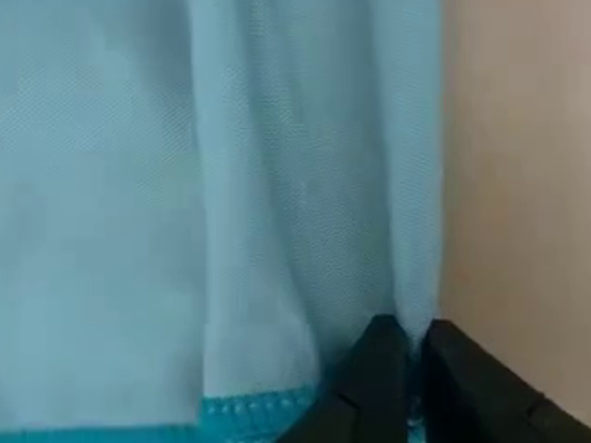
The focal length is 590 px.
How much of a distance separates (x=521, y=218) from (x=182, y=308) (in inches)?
2.82

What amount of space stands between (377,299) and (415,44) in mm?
49

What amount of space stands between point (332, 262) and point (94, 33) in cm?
6.5

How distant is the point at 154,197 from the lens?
0.409 feet

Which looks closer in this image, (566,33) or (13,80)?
(566,33)

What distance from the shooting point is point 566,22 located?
104 mm

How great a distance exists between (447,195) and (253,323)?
1.80 inches

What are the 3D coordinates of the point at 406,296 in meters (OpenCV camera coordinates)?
(0.021, 0.014, 0.108)

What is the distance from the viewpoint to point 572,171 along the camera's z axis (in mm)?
105

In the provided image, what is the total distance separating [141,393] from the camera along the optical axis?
0.421 feet

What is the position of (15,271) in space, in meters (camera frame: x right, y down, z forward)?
(-0.058, 0.011, 0.130)

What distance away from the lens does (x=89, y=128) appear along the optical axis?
0.410 ft

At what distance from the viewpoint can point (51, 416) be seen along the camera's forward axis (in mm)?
132

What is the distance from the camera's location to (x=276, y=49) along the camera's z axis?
0.114 m

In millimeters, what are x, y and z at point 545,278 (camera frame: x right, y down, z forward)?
(48, 11, 107)

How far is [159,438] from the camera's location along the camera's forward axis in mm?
127

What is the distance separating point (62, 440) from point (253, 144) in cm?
7.7

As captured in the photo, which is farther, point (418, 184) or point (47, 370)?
point (47, 370)

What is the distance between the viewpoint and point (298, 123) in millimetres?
115

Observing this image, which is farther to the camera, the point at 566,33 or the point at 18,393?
the point at 18,393
